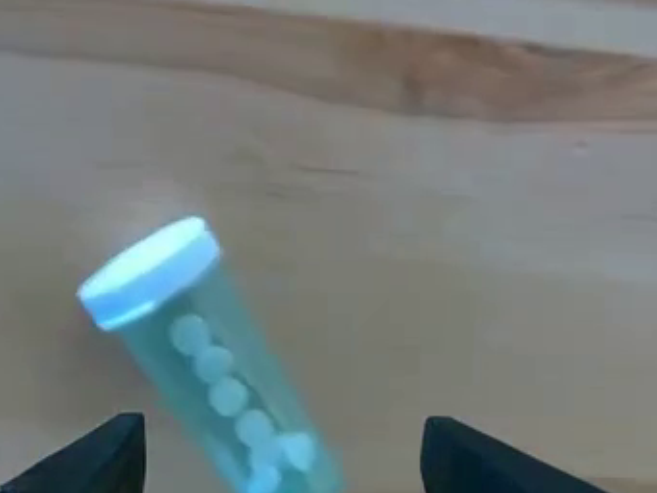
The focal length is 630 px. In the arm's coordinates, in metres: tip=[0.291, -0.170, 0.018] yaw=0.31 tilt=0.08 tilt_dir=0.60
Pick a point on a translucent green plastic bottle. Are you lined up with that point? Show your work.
Translucent green plastic bottle: pixel (237, 401)
Going straight down, the gripper lands at: (281, 399)
Error right in the image ≈ -0.009 m
Error up in the image ≈ 0.002 m
Image right, in the arm's axes = (cos(yaw), sin(yaw)) = (cos(0.31), sin(0.31)) = (0.952, 0.305)
Image up, in the arm's axes = (-sin(yaw), cos(yaw)) = (-0.305, 0.952)
Move = error right × image right + error up × image up = -0.009 × (0.952, 0.305) + 0.002 × (-0.305, 0.952) = (-0.009, -0.001) m
Goal = tip + move = (0.291, -0.170) + (-0.009, -0.001) = (0.282, -0.171) m
Length of the move = √((-0.009)² + (-0.001)²) = 0.009 m
Lined up (within 0.02 m)? 0.009 < 0.02, so yes
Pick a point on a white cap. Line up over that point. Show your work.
White cap: pixel (168, 260)
Going straight down, the gripper lands at: (281, 399)
Error right in the image ≈ -0.021 m
Error up in the image ≈ 0.030 m
Image right, in the arm's axes = (cos(yaw), sin(yaw)) = (cos(0.31), sin(0.31)) = (0.952, 0.305)
Image up, in the arm's axes = (-sin(yaw), cos(yaw)) = (-0.305, 0.952)
Move = error right × image right + error up × image up = -0.021 × (0.952, 0.305) + 0.030 × (-0.305, 0.952) = (-0.029, 0.022) m
Goal = tip + move = (0.291, -0.170) + (-0.029, 0.022) = (0.262, -0.148) m
Length of the move = √((-0.029)² + 0.022²) = 0.036 m
Already lined up (within 0.02 m)? 0.036 ≥ 0.02, so no
